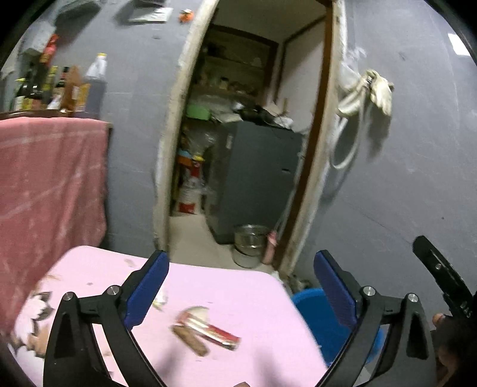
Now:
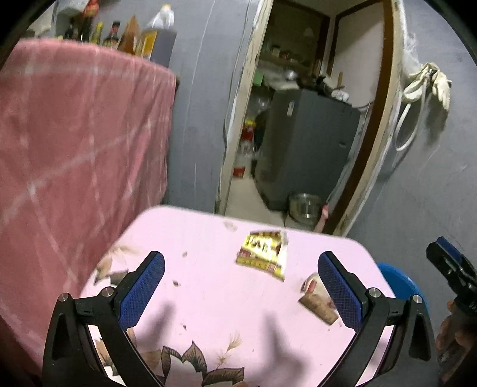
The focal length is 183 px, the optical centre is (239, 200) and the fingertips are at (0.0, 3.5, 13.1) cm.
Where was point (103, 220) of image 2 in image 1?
[41, 255]
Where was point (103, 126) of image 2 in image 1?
[35, 182]
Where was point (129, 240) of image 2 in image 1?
[56, 271]
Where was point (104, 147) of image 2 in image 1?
[37, 197]
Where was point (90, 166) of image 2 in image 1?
[28, 213]
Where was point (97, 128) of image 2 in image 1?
[30, 184]
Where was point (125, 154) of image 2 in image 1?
[56, 202]
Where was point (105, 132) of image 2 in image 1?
[38, 186]
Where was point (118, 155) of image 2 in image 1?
[50, 203]
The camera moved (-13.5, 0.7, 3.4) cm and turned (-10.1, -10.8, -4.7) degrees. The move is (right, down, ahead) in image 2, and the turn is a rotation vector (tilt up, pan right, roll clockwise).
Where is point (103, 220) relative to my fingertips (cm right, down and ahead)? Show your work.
Match in image 1: (41, 255)
Lens distortion: too large to triangulate
Estimated depth ≈ 21.9 cm
Right of the camera ≈ -20.6 cm
Down from the camera ≈ 3.1 cm
From the fingertips = (right, down, depth) − fingertips = (-20.6, 3.1, 21.9) − (0.0, 3.5, 13.1) = (-20.6, -0.4, 8.8) cm
Between the fingers? no
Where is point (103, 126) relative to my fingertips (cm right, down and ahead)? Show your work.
Match in image 1: (35, 182)
Lens distortion: too large to triangulate
Estimated depth ≈ 18.2 cm
Right of the camera ≈ -18.4 cm
Down from the camera ≈ -10.1 cm
From the fingertips = (right, down, depth) − fingertips = (-18.4, -10.1, 18.2) − (0.0, 3.5, 13.1) = (-18.4, -13.6, 5.1) cm
Between the fingers? no
